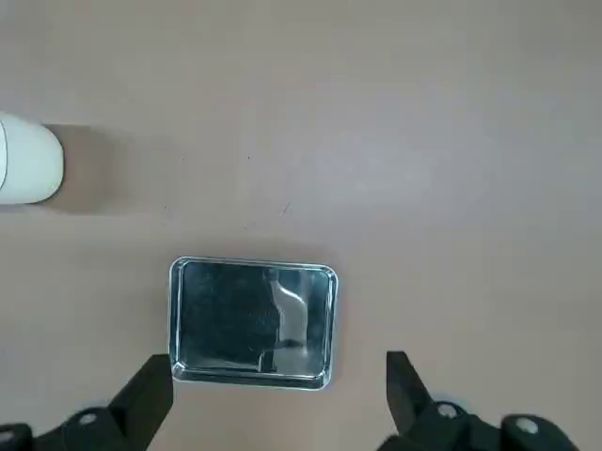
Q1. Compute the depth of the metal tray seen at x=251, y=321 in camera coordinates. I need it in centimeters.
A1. ~58.2cm

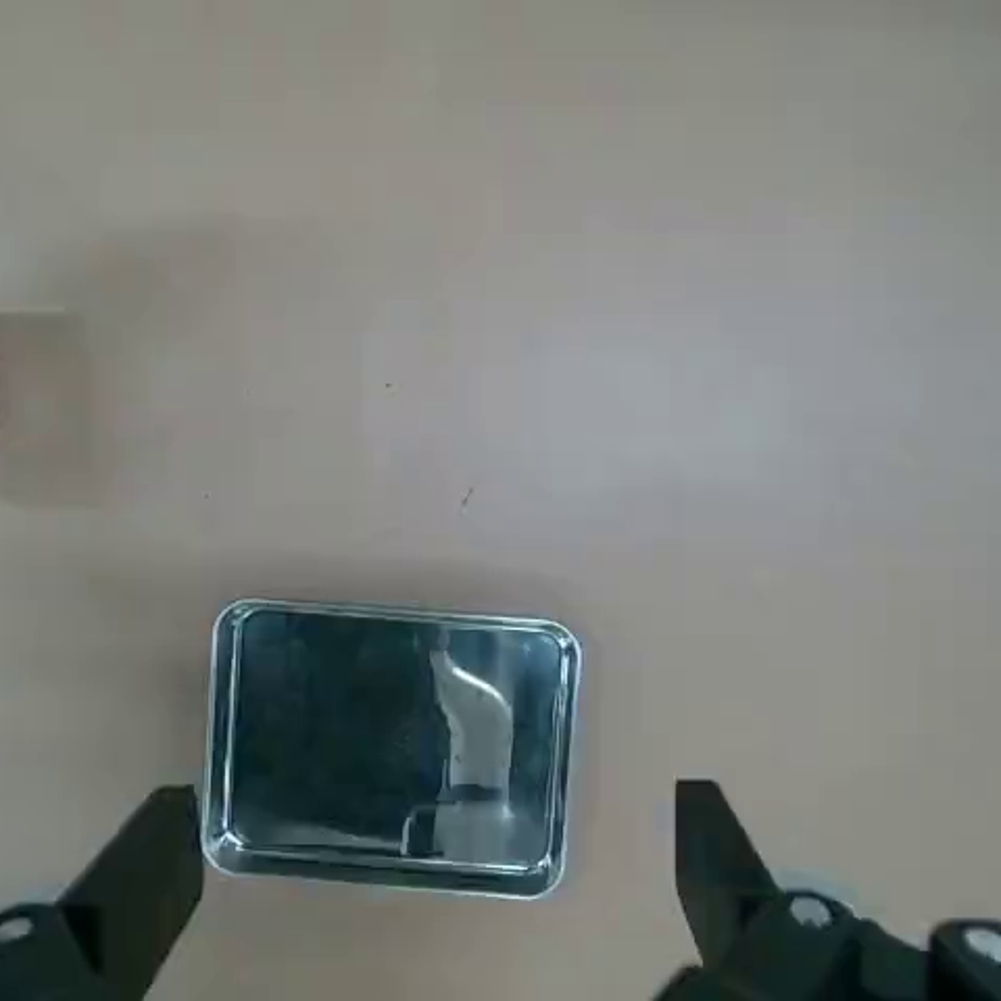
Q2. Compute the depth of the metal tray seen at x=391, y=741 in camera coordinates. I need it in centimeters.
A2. ~58.6cm

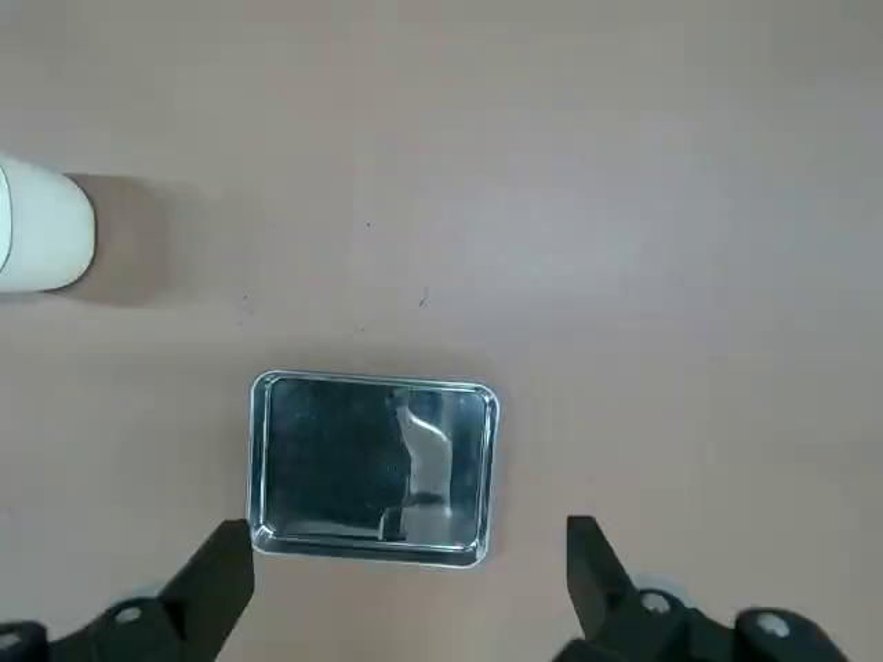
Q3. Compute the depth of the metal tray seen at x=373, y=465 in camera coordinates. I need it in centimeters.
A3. ~58.0cm

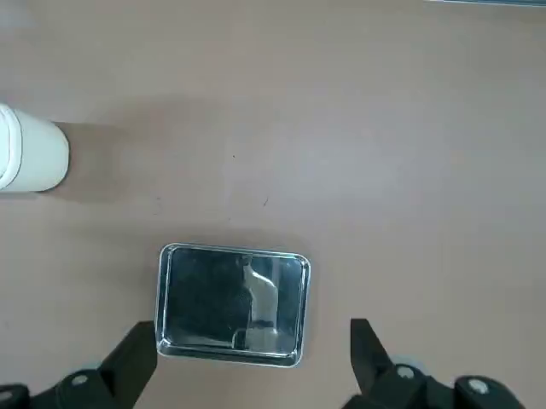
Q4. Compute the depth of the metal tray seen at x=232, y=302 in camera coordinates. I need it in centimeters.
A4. ~58.6cm

